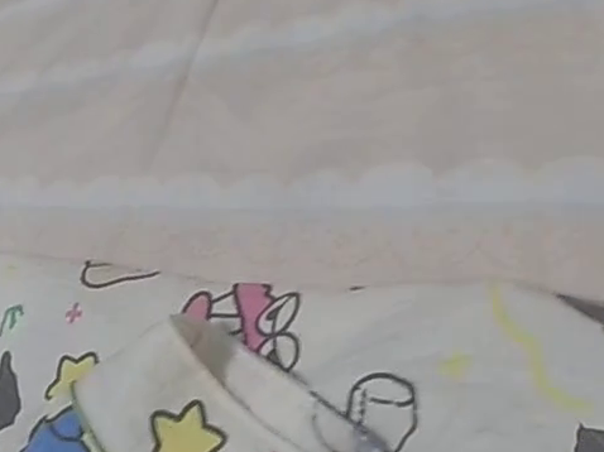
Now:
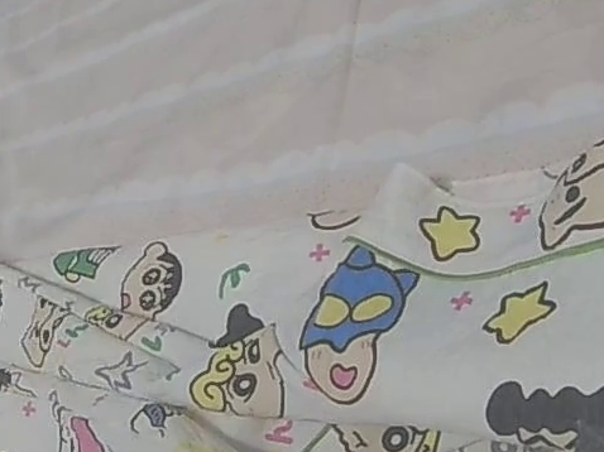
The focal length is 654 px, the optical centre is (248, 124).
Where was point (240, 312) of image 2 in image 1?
[6, 360]
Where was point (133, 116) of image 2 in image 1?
out of view
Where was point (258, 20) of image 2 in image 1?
[118, 12]
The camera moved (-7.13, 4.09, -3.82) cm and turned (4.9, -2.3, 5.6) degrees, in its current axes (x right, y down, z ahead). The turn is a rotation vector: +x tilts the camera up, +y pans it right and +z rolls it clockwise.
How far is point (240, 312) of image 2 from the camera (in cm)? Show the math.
Match in image 1: (6, 360)
Lens distortion: too large to triangulate
Depth: about 27.7 cm
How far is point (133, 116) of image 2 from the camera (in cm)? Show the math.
Match in image 1: out of view, so can't triangulate
Depth: about 45.6 cm
